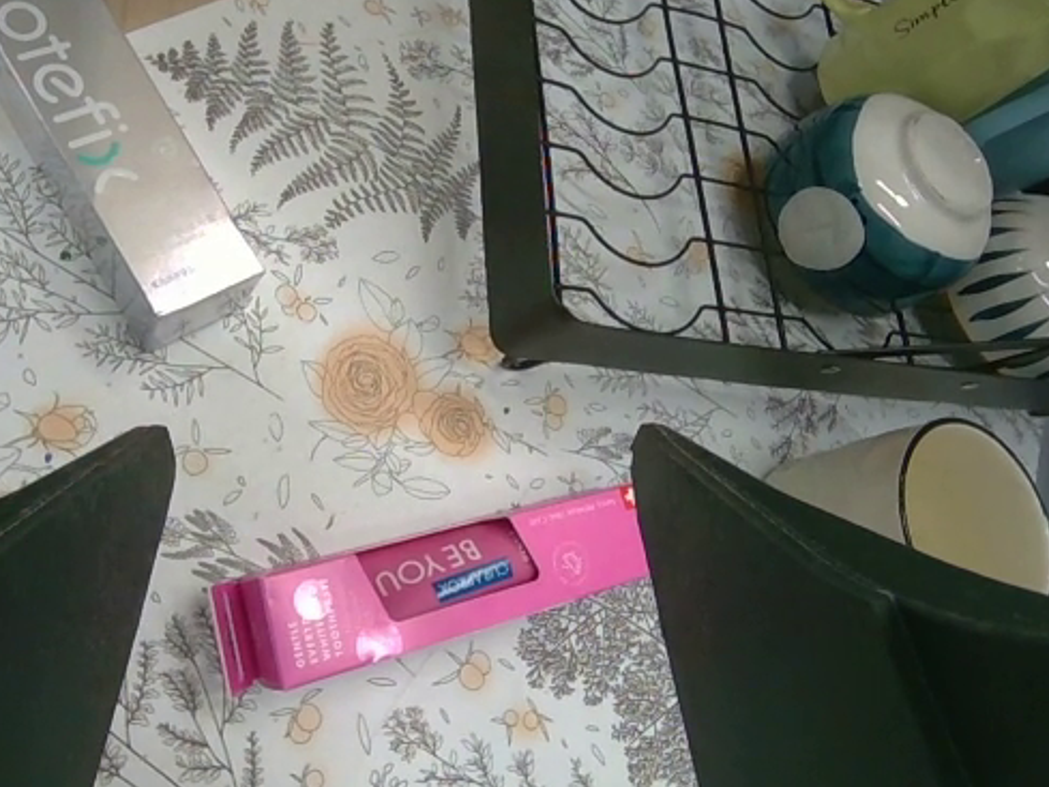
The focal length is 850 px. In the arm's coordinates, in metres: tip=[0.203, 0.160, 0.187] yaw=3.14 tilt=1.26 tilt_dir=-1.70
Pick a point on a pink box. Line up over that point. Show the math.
Pink box: pixel (427, 592)
Spot straight below the gripper: (222, 553)
Offset right in the picture ≈ 0.069 m
Offset up in the picture ≈ -0.013 m
Picture right, in the arm's axes = (cos(yaw), sin(yaw)) = (cos(3.14), sin(3.14)) = (-1.000, 0.002)
Picture up, in the arm's axes = (-sin(yaw), cos(yaw)) = (-0.002, -1.000)
Move = offset right × picture right + offset up × picture up = 0.069 × (-1.000, 0.002) + (-0.013) × (-0.002, -1.000) = (-0.069, 0.013) m
Goal = tip + move = (0.203, 0.160) + (-0.069, 0.013) = (0.134, 0.173) m
Length of the move = √((-0.069)² + 0.013²) = 0.070 m
Lined up before moving (within 0.02 m)? 0.070 ≥ 0.02, so no
